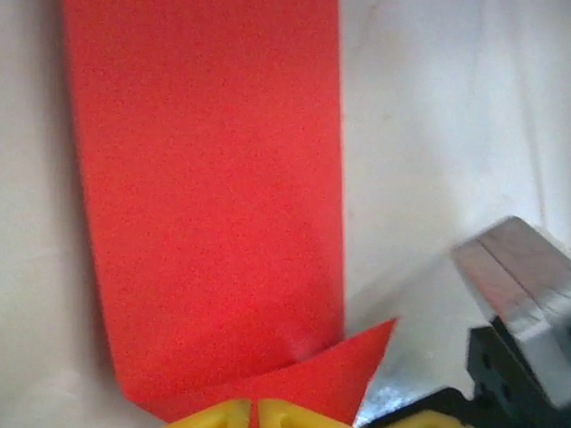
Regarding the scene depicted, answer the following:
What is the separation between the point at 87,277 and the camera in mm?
105

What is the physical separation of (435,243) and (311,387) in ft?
0.358

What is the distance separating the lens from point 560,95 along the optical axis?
416mm

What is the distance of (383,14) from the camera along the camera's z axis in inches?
7.71

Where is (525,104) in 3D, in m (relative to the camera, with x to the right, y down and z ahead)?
(0.160, -0.073, 0.345)

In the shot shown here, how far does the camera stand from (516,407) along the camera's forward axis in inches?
6.69

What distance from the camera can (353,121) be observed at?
7.24 inches

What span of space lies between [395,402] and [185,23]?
0.606 ft

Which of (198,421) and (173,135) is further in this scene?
(173,135)

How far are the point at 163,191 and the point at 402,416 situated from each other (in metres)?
0.126

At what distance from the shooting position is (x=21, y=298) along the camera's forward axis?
0.309ft

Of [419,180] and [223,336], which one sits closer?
[223,336]

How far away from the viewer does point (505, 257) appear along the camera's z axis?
143mm

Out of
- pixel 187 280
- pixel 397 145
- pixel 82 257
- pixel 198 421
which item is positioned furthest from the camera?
pixel 397 145

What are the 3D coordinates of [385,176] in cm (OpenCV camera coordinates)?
(4.0, -1.5, 20.4)

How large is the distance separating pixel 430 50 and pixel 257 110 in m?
0.120

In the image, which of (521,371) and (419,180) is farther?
(419,180)

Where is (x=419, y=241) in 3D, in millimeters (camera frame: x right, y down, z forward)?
(62, 13, 233)

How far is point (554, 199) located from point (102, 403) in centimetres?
41.5

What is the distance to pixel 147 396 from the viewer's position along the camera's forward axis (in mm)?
118

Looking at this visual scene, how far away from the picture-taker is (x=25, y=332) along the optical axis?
0.095 m

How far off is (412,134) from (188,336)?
0.458 ft

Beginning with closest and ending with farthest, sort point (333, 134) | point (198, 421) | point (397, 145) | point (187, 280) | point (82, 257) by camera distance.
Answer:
point (198, 421)
point (82, 257)
point (187, 280)
point (333, 134)
point (397, 145)
